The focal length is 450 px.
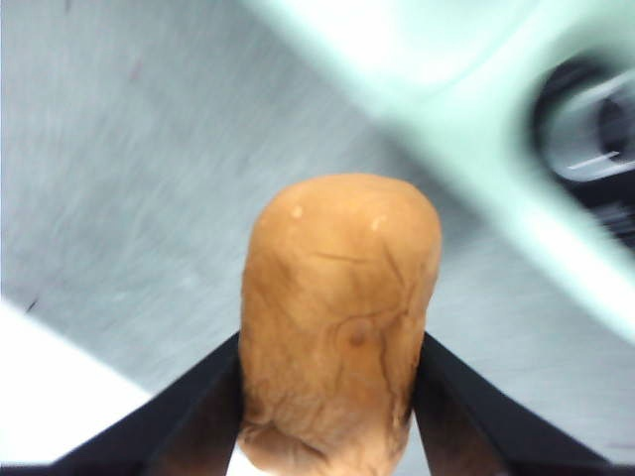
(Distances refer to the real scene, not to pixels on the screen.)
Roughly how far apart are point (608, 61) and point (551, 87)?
0.078 feet

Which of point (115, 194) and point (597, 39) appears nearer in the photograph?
point (597, 39)

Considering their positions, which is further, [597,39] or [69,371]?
[69,371]

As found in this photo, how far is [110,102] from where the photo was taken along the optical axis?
0.23m

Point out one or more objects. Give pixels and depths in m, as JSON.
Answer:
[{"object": "potato", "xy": [337, 317], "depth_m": 0.091}]

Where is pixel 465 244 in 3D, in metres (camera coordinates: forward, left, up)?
(0.249, -0.078, -0.004)

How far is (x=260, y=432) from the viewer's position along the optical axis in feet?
0.34

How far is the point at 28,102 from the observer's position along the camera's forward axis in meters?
0.23

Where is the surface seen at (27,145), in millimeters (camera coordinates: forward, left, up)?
(235, 156, 48)

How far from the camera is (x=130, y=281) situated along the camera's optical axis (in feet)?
0.83

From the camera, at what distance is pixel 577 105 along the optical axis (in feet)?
0.57

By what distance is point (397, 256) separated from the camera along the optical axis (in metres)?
0.09

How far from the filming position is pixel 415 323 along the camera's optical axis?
0.10 m

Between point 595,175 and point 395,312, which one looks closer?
point 395,312

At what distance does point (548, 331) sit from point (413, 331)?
0.667 feet

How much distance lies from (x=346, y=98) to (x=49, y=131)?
0.508ft

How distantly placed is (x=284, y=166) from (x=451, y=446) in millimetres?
177

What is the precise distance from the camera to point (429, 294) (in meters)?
0.10
